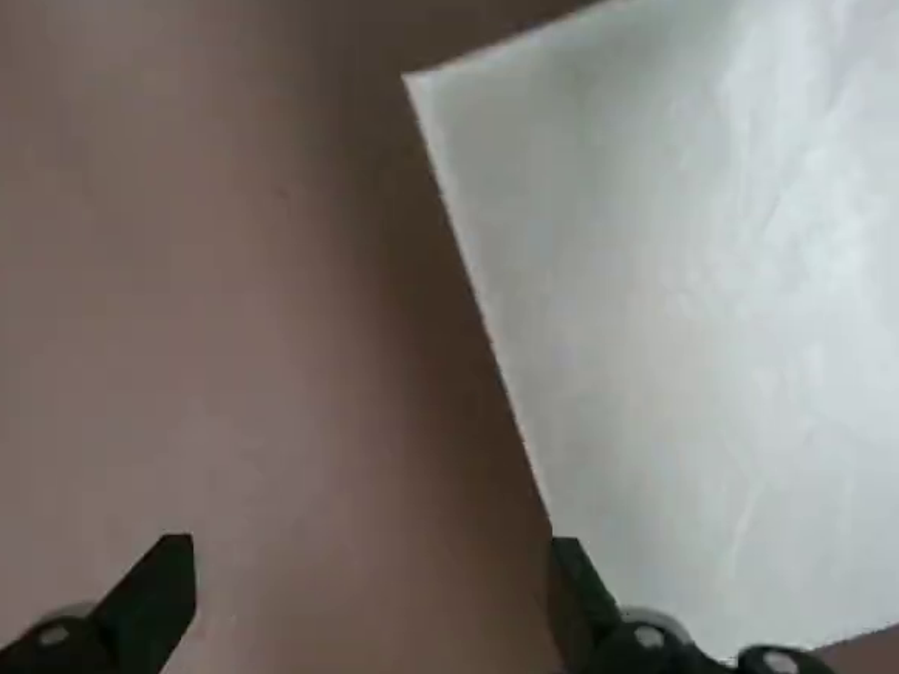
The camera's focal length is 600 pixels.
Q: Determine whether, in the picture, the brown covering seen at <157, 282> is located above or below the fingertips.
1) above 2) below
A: 1) above
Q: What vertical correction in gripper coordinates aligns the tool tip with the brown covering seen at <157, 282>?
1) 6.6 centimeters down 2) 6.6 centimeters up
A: 2) 6.6 centimeters up
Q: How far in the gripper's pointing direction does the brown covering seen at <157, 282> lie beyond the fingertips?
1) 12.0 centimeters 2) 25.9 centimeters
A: 2) 25.9 centimeters
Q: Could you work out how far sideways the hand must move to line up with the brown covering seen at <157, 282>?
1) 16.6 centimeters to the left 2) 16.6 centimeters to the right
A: 1) 16.6 centimeters to the left
